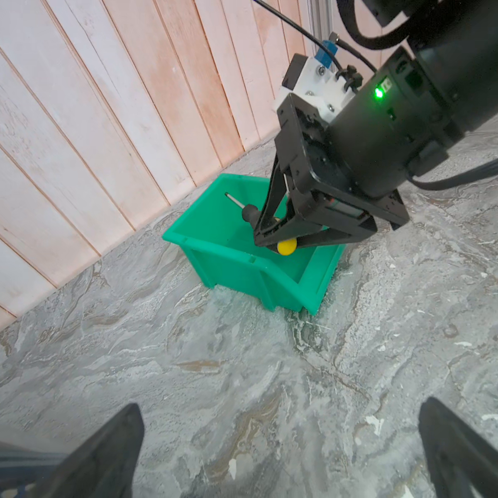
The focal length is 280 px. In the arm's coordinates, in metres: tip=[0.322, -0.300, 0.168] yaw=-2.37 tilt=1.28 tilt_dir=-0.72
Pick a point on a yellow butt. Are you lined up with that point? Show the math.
Yellow butt: pixel (286, 246)
Spot straight below the gripper: (331, 493)
Error right in the image ≈ -0.008 m
Error up in the image ≈ 0.140 m
Image right, in the arm's axes = (cos(yaw), sin(yaw)) = (cos(-2.37), sin(-2.37)) = (-0.717, -0.697)
Image up, in the arm's axes = (-sin(yaw), cos(yaw)) = (0.697, -0.717)
Move = error right × image right + error up × image up = -0.008 × (-0.717, -0.697) + 0.140 × (0.697, -0.717) = (0.103, -0.095) m
New position = tip + move = (0.322, -0.300) + (0.103, -0.095) = (0.425, -0.395) m
Distance to move = √(0.103² + (-0.095)²) = 0.140 m
Lined up (within 0.02 m)? 0.140 ≥ 0.02, so no
